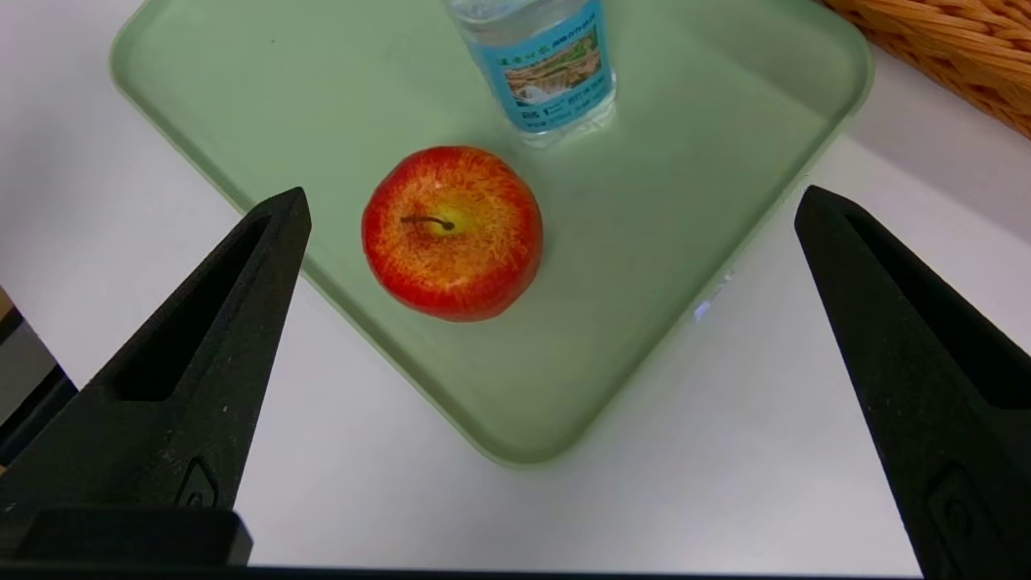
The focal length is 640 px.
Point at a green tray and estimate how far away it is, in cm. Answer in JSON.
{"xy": [292, 63], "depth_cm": 38.1}
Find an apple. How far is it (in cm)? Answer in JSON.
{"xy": [454, 219], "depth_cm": 26.6}
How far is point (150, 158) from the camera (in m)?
0.391
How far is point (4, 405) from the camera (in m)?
0.496
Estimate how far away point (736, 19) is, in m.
0.324
